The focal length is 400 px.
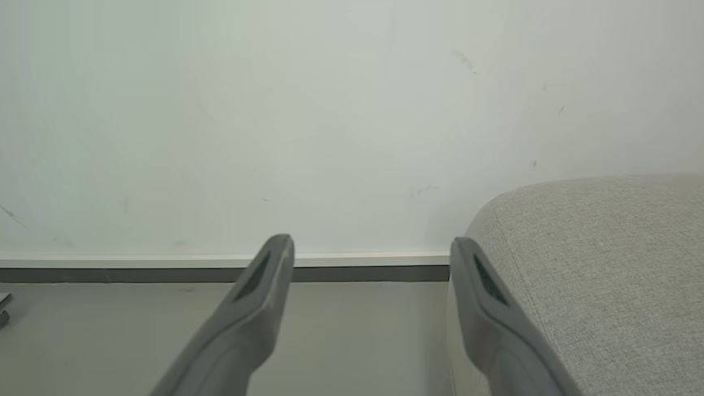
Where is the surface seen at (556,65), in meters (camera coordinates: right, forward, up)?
(0.310, 0.599, 0.203)

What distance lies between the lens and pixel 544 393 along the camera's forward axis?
0.062 m

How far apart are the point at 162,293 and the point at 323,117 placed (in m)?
0.523

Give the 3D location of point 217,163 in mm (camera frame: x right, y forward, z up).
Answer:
(-244, 742, 62)

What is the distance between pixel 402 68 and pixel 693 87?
0.457 metres

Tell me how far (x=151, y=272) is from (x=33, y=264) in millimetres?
272

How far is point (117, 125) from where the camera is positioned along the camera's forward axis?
28.67 inches

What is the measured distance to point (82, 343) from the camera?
0.752 meters

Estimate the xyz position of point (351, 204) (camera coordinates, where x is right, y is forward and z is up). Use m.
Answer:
(-0.003, 0.753, -0.013)

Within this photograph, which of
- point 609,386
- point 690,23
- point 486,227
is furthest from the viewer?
point 690,23

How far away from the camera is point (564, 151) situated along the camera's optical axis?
2.167 feet

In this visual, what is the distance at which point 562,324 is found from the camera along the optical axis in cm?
26.9

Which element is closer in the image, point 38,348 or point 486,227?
point 486,227

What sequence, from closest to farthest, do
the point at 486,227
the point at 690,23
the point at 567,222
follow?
1. the point at 567,222
2. the point at 486,227
3. the point at 690,23

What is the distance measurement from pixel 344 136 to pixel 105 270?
2.019ft

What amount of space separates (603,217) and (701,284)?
102 millimetres

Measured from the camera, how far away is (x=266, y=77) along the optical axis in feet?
2.167

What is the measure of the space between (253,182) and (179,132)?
150mm

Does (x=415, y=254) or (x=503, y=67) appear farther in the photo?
(x=415, y=254)

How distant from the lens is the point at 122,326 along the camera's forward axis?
78.1 centimetres

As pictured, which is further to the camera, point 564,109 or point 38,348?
point 38,348

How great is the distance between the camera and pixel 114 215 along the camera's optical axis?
823mm

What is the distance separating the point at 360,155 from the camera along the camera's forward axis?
704 millimetres
